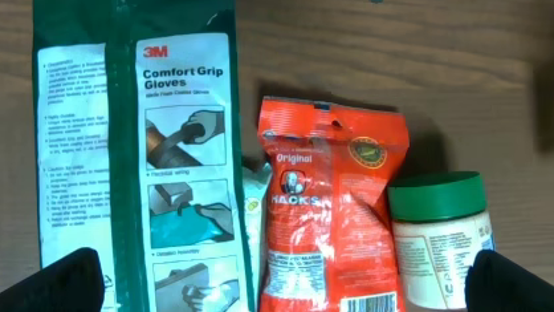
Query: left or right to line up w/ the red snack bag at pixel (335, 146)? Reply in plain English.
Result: Right, as far as I can tell.
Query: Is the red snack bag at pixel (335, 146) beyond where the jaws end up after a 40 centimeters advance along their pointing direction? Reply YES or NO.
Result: NO.
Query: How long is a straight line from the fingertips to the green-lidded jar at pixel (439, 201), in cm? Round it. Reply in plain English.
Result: 22 centimeters.
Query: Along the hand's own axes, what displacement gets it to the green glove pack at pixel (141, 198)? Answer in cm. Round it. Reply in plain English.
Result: Go 9 centimeters left, 9 centimeters down and 15 centimeters forward.
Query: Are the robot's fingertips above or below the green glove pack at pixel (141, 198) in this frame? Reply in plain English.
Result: In the frame, the robot's fingertips are below the green glove pack at pixel (141, 198).
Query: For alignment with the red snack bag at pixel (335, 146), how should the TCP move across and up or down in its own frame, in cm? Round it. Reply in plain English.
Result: The alignment correction needed for the red snack bag at pixel (335, 146) in the gripper's frame is 4 centimeters right and 8 centimeters down.
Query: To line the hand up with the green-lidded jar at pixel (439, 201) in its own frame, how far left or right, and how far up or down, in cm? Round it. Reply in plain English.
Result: You'd move 10 centimeters right and 10 centimeters down.
